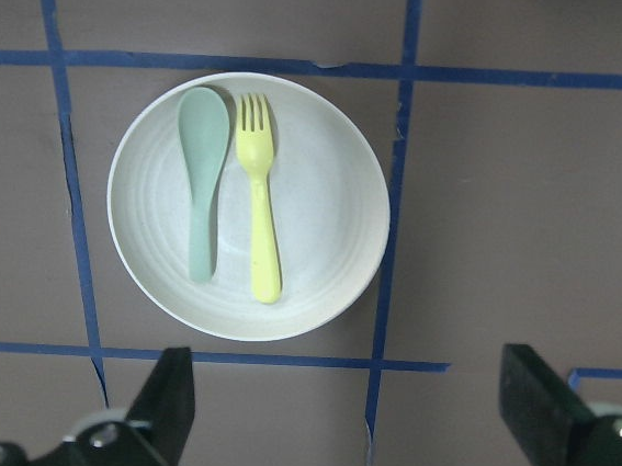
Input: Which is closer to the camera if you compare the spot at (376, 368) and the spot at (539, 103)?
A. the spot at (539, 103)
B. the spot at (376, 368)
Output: A
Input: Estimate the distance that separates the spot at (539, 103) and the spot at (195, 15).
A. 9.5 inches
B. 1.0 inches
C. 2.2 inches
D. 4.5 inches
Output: A
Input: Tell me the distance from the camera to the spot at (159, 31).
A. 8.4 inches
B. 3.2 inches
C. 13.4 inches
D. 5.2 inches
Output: C
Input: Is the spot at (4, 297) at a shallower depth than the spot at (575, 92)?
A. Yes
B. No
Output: B
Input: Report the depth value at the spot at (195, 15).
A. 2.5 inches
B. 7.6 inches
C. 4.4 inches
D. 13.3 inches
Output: D
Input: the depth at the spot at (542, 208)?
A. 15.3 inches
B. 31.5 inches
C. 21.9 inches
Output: A
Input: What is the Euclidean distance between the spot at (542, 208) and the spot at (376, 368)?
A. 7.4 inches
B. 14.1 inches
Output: A
